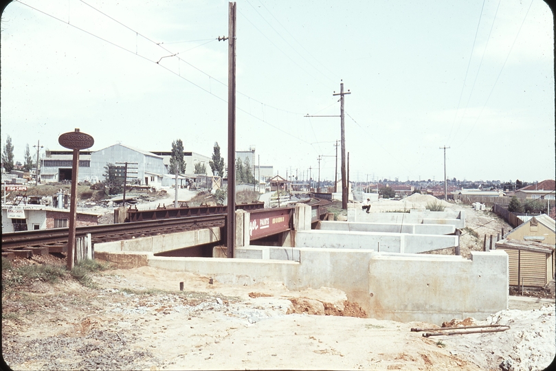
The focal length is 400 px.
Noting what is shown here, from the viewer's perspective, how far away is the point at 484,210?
49594 millimetres

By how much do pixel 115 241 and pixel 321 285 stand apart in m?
6.33

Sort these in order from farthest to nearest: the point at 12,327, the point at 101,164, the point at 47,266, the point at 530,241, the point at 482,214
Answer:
the point at 101,164
the point at 482,214
the point at 530,241
the point at 47,266
the point at 12,327

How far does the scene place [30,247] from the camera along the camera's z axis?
952cm

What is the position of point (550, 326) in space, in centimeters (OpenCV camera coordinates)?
(483, 250, 709)

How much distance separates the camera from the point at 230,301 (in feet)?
28.9

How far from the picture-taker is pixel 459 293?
11.7 metres

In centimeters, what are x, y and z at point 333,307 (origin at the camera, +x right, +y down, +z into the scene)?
(150, 328, 1074)

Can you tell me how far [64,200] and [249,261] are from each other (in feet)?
121

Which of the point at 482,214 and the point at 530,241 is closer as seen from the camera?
the point at 530,241

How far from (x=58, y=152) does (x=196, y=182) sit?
26255 mm

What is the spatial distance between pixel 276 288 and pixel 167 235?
443cm

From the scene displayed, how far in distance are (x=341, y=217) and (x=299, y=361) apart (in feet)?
94.5

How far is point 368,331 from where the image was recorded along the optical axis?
24.4 feet

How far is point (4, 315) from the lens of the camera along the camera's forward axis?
5.82m

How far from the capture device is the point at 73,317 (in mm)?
6426

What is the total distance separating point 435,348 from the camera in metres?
6.68

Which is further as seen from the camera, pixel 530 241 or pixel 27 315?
pixel 530 241

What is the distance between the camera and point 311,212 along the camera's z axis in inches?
1027

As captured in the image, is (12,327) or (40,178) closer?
(12,327)

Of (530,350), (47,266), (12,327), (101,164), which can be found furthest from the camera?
(101,164)

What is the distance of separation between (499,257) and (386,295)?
11.1 feet

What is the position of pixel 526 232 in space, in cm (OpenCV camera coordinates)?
(1674, 317, 2689)
